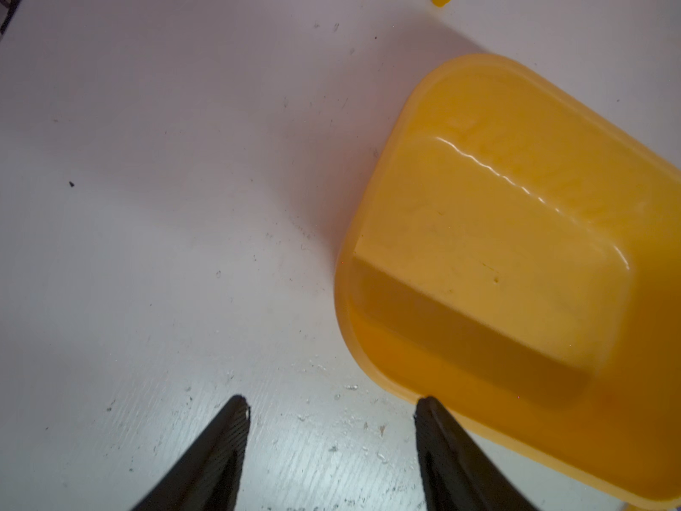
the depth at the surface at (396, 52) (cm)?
About 20.3 cm.
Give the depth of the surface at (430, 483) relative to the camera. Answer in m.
0.085 m, roughly.
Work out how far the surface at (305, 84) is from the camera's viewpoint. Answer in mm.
Somewhere near 191 mm.
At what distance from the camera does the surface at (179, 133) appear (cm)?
Maybe 17.6 cm.
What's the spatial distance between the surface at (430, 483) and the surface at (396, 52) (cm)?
I get 23.1 cm.
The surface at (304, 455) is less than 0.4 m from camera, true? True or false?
true
